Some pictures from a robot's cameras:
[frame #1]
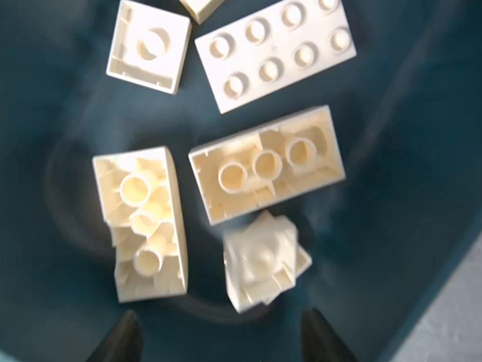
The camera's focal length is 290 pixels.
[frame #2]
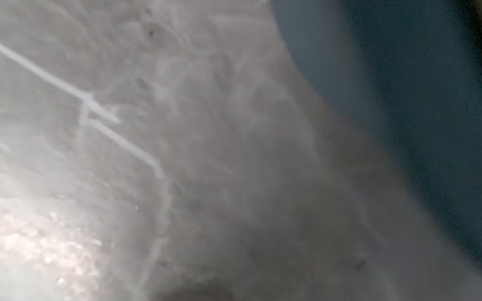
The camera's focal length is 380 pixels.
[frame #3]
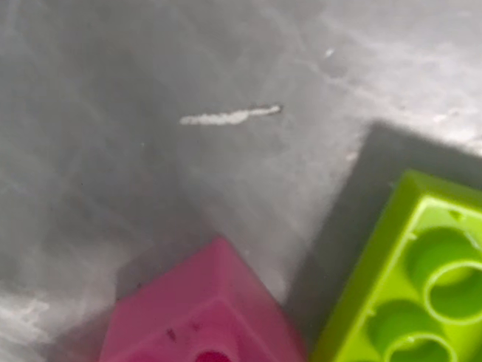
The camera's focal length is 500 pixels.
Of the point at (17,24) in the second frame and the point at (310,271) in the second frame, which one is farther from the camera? the point at (310,271) in the second frame
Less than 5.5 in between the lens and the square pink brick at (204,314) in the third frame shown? yes
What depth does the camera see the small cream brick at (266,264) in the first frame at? approx. 5.5 in
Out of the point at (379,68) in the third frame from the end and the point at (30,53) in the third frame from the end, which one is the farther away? the point at (379,68) in the third frame from the end
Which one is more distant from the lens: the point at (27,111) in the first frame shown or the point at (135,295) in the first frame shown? the point at (135,295) in the first frame shown
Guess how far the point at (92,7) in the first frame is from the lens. approx. 4.3 in
